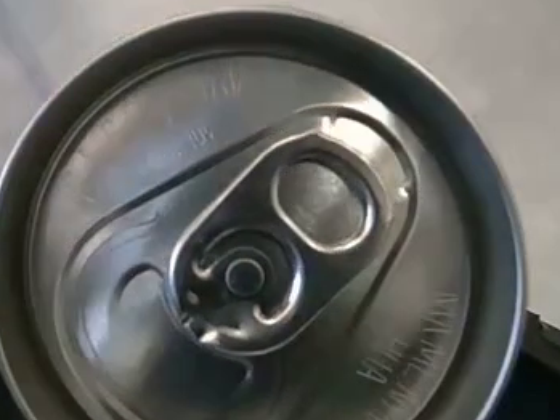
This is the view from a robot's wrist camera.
**How much distance lies between the silver-topped can at pixel (255, 249) and the spot at pixel (464, 34), point to point? I need it in cm.**
35.3

**Give me the direct distance from the spot at pixel (442, 380) to the spot at pixel (63, 339). I need it in cm.**
5.1

**Give the 3D distance separating the spot at pixel (140, 116) and the spot at pixel (472, 96). I need it in cm.**
33.5

**Please tell me the depth of the spot at pixel (527, 396) as seen from the camera. I need it in cm.**
7.1

**quick q: the silver-topped can at pixel (255, 249) under 20cm from the cam?**
yep

**I'd like the distance from the camera to the spot at pixel (442, 380). I need it in cm.**
7.3

**Measure how far the spot at pixel (527, 396) and the spot at pixel (498, 60) are from each other. I need it in cm.**
35.0

**From the camera, how far is the spot at pixel (140, 116)? I need it in cm.**
7.4

